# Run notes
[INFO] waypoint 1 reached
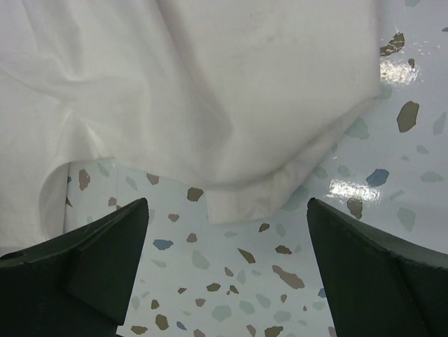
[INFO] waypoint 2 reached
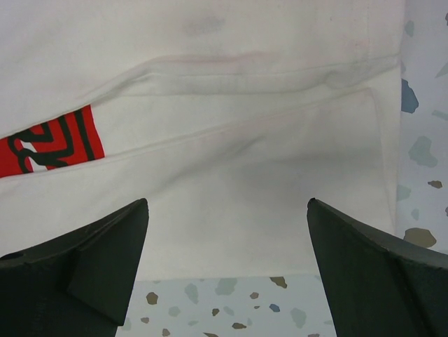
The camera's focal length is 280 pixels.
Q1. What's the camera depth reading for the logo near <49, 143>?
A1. Maybe 23.7 centimeters.

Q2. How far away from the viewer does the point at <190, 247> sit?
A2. Close to 23.8 centimeters.

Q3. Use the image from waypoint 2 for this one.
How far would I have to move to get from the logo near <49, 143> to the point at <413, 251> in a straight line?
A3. Roughly 26.7 centimeters in a straight line.

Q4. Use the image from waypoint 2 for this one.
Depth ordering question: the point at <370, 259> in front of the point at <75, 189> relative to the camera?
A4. Yes.

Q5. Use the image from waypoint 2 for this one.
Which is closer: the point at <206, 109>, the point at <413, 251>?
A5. The nearer one is the point at <413, 251>.

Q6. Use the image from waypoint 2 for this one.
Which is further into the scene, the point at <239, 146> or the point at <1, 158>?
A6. The point at <1, 158>, it's more distant.

